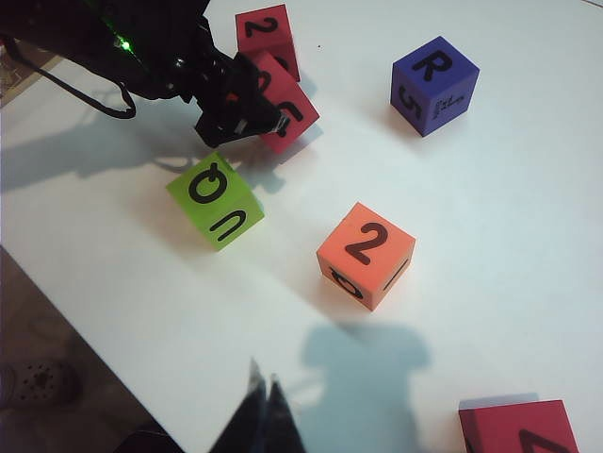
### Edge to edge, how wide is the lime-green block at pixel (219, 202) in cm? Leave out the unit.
4.9

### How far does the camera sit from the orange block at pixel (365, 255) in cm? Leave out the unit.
29.9

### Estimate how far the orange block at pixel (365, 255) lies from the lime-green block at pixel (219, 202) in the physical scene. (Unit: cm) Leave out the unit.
12.0

